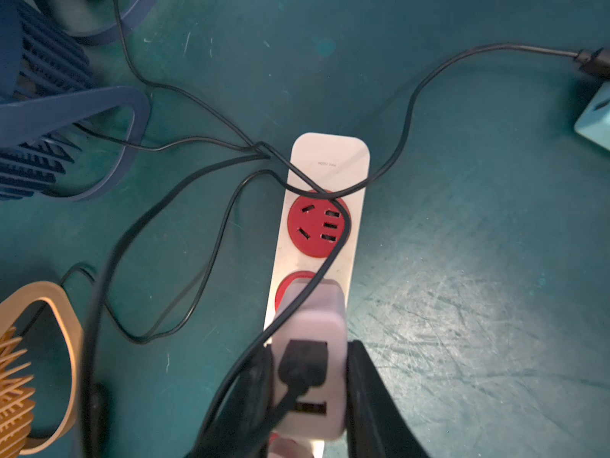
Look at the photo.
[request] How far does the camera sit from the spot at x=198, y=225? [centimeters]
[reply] 20.0 centimeters
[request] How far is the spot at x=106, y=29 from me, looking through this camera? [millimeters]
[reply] 206 millimeters
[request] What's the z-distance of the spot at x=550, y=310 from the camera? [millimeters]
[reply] 156 millimeters
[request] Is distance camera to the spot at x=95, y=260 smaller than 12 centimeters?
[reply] no
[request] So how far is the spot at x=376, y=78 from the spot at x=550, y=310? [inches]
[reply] 6.7 inches
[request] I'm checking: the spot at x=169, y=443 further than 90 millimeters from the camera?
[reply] yes
